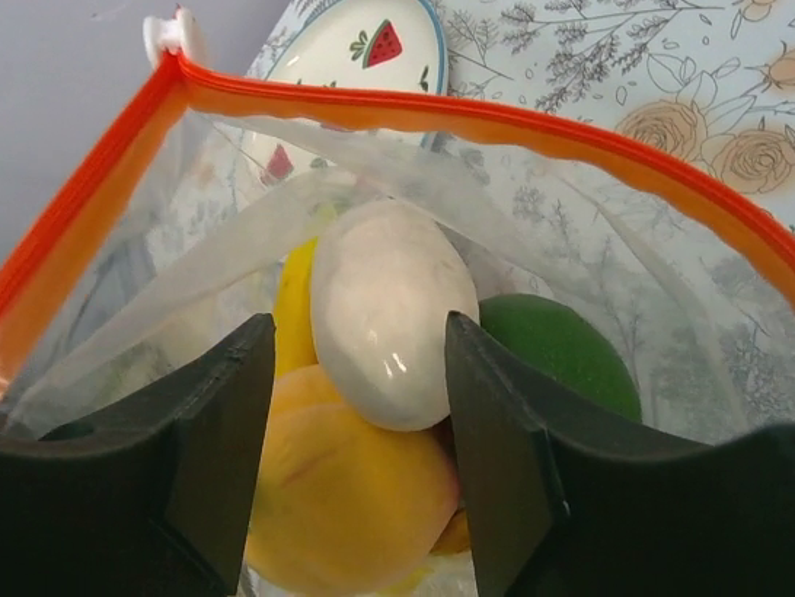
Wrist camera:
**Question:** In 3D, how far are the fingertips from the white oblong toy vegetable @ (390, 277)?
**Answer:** Distance is 30mm.

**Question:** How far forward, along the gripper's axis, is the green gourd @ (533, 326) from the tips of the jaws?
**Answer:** Around 24mm forward.

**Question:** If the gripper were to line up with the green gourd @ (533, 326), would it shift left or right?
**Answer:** Going by the photo, right.

